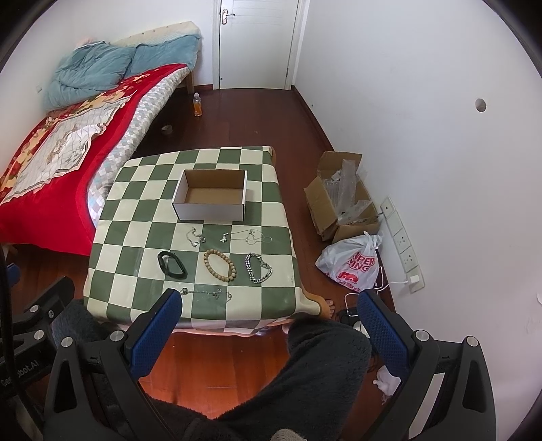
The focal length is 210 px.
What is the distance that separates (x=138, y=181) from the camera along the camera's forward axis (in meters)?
0.571

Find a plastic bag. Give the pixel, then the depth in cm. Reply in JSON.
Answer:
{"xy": [352, 261], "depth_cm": 79.0}

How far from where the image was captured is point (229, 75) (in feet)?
6.065

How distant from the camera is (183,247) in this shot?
1.551ft

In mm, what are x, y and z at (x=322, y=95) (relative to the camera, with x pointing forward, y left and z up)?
(1379, -423, 1075)

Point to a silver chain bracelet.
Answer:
[258, 267]

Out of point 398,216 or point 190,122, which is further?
point 190,122

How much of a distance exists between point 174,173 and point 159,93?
2.876 ft

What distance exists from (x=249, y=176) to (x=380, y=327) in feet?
1.933

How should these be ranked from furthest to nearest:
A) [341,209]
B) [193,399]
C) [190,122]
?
[190,122]
[341,209]
[193,399]

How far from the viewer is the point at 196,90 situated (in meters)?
1.930

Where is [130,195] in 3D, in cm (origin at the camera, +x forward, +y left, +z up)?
(53.9, 42.9, 10.7)

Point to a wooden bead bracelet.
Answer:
[219,260]

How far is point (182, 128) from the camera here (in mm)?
1472

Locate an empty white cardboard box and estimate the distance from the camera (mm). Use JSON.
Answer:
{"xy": [211, 196], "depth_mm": 560}

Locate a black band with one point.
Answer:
(172, 265)

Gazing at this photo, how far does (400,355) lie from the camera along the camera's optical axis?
5.9 centimetres

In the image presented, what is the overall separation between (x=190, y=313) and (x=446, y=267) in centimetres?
78.3

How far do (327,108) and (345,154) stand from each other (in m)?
0.674

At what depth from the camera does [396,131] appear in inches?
27.79

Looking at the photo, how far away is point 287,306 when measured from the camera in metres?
0.426

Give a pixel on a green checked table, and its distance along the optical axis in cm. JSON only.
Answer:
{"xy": [136, 217], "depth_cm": 50.2}

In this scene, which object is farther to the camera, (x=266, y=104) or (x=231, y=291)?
(x=266, y=104)
